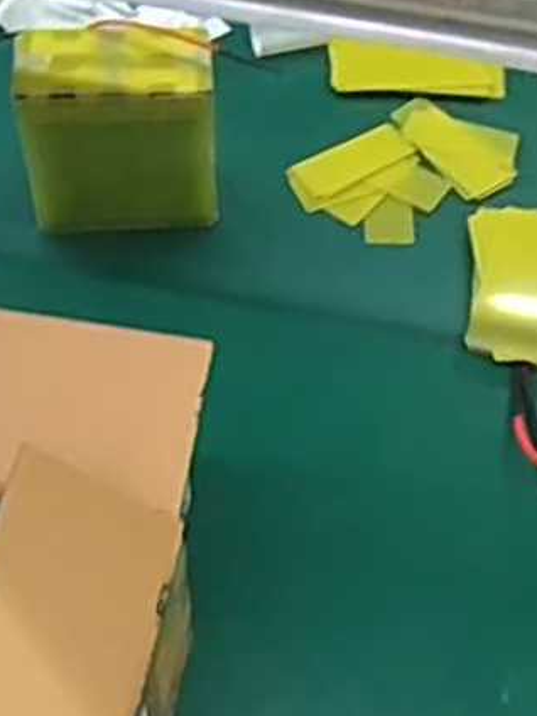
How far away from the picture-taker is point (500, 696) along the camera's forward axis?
67.4 cm

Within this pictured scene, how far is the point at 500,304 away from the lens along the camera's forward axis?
821 mm

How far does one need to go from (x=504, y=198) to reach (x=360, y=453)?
26.7 centimetres

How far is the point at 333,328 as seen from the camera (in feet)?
2.700

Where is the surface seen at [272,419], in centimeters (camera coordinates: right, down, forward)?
(0.3, 4.2, 76.8)

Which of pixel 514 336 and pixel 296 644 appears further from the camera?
pixel 514 336

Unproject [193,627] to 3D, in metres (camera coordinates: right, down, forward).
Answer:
(-0.043, 0.158, 0.672)

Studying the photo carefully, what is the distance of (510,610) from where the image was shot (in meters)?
0.705

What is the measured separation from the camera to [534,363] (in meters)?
0.797

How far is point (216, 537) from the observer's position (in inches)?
27.79

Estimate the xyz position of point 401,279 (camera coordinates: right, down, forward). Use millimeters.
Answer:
(102, -60, 850)

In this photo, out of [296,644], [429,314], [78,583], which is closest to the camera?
[78,583]

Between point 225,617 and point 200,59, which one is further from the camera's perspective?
point 200,59

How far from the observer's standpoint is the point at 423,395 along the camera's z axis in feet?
2.584

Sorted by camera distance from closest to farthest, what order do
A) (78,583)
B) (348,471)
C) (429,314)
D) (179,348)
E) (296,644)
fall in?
1. (78,583)
2. (179,348)
3. (296,644)
4. (348,471)
5. (429,314)

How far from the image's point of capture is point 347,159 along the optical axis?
0.911 m

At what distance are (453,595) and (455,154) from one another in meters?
0.374

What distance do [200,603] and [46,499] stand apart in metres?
0.183

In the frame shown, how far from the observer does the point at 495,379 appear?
2.607ft

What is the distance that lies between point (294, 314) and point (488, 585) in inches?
9.55

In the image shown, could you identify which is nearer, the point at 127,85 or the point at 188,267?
the point at 127,85

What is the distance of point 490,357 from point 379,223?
0.500 feet

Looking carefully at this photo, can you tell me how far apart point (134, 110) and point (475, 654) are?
42.5cm
